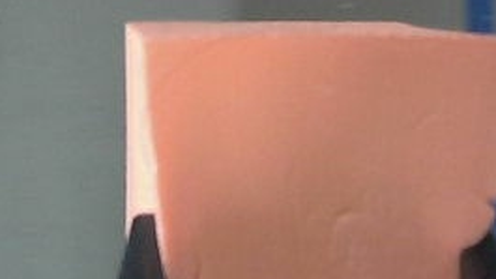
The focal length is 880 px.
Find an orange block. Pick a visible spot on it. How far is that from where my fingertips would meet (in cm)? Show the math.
Where the fingertips would meet: pixel (310, 264), depth ≈ 15.9 cm
Orange block: pixel (317, 165), depth ≈ 13.4 cm
Forward = object depth - fingertip depth = 13.4 - 15.9 = -2.5 cm
Right of the fingertips ≈ -0.1 cm
Down from the fingertips ≈ -2.1 cm
Distance = √(forward² + right² + down²) = √((-2.5)² + (-0.1)² + (-2.1)²) = 3.3 cm
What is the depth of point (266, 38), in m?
0.131
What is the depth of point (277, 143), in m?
0.133
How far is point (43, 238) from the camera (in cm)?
29.5
